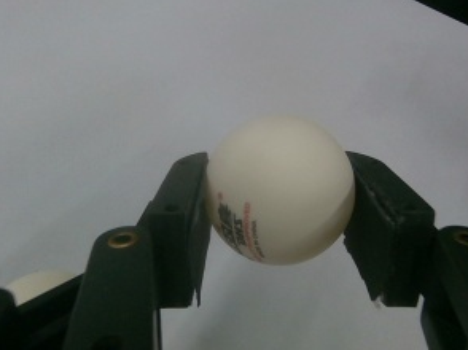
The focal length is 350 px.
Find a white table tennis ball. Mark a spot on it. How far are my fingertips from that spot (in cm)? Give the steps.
Where the fingertips would meet: at (271, 182), depth ≈ 11.4 cm
White table tennis ball: at (280, 178), depth ≈ 6.5 cm
Ahead = object depth - fingertip depth = 6.5 - 11.4 = -4.9 cm
Right of the fingertips ≈ -0.2 cm
Down from the fingertips ≈ -0.4 cm
Distance = √(ahead² + right² + down²) = √((-4.9)² + (-0.2)² + (-0.4)²) = 4.9 cm
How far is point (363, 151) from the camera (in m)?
0.230
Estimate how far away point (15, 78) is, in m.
0.208
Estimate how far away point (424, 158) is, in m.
0.238
